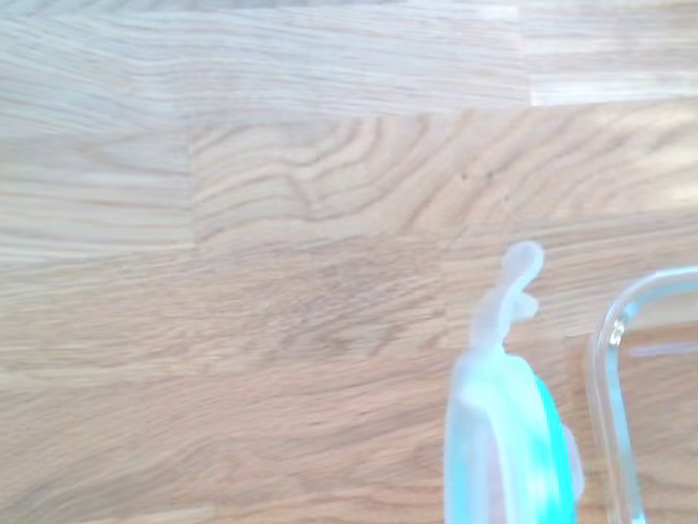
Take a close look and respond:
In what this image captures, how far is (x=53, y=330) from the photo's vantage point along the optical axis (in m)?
0.36

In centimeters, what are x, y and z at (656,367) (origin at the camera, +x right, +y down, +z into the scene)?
(13.2, 4.5, 38.9)

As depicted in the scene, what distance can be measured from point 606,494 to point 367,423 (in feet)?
0.34

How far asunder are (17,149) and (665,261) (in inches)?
10.94

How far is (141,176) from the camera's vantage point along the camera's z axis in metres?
0.38

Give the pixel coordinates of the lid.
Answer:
[503,471]

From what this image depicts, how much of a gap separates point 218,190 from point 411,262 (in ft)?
0.28

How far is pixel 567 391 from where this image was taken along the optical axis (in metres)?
0.38

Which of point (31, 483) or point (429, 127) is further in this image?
point (429, 127)

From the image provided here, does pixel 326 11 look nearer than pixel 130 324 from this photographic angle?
No

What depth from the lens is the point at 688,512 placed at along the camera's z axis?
1.248ft

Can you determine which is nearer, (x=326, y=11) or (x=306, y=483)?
(x=306, y=483)

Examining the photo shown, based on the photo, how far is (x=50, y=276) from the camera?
1.202 feet

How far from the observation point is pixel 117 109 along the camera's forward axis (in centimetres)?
37.9

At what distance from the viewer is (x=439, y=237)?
387 mm

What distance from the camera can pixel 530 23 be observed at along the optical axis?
0.41 m

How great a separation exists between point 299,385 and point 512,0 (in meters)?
0.20

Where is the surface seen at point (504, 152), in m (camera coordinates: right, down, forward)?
(0.069, -0.048, 0.396)
